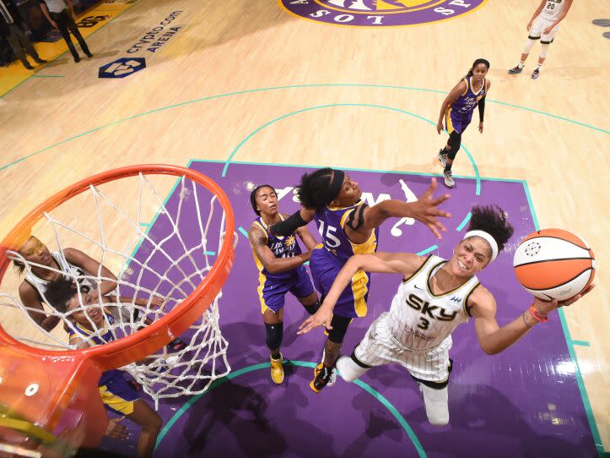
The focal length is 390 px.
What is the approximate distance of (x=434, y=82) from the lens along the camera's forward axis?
22.9 feet

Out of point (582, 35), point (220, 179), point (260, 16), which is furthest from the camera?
point (260, 16)

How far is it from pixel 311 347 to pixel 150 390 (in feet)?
4.41

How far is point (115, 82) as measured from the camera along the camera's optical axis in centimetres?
774

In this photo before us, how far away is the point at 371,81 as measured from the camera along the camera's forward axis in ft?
23.3

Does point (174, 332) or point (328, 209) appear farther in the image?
point (328, 209)

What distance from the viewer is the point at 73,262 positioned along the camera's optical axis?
3004 millimetres

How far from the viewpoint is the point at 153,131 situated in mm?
6387

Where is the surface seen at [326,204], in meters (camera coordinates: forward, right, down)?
(2.52, 0.14, -0.15)

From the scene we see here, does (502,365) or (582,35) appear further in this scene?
(582,35)

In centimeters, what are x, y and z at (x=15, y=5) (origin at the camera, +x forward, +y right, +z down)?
(816, -599, -462)

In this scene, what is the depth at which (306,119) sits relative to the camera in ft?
20.8

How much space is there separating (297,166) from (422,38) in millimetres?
5107

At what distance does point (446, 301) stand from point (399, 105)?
4980 mm

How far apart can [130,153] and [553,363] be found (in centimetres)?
589

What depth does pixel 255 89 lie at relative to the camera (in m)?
7.24

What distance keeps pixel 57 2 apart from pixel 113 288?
24.4ft

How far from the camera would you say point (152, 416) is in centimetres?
283

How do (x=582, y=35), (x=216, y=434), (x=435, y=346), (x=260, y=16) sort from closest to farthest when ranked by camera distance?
(x=435, y=346), (x=216, y=434), (x=582, y=35), (x=260, y=16)

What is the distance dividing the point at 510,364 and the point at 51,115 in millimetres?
7911

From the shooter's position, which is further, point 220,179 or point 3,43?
point 3,43

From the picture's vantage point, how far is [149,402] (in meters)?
3.14

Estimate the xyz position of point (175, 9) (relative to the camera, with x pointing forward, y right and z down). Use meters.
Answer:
(10.57, -3.49, -5.89)
